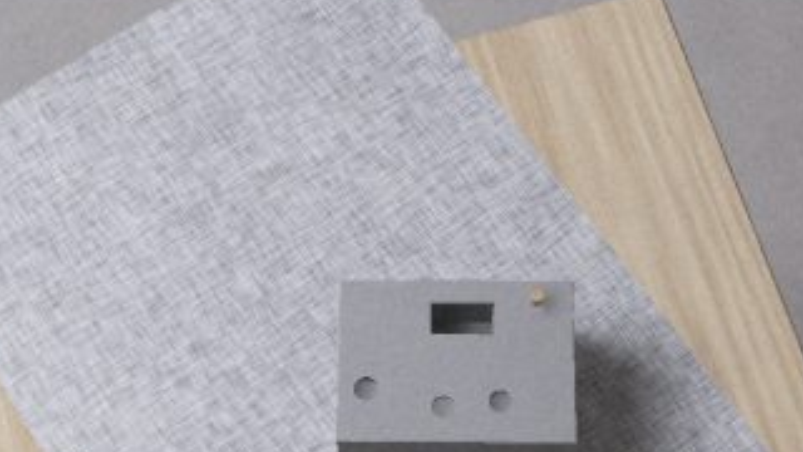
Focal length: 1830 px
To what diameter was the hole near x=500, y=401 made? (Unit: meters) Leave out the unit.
0.010

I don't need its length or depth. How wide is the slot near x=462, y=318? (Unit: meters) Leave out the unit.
0.015

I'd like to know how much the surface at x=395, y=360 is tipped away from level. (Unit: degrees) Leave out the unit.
0

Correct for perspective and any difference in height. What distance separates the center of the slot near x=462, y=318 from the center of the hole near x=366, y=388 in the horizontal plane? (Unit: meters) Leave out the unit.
0.052

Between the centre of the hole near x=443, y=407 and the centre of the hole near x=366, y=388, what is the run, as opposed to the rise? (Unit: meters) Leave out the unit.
0.034

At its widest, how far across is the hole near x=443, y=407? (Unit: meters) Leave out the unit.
0.010

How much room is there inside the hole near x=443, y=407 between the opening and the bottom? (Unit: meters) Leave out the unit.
0.003

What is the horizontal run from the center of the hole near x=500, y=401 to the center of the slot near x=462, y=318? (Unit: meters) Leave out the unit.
0.041

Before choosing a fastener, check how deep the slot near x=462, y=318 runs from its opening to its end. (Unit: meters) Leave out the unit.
0.027

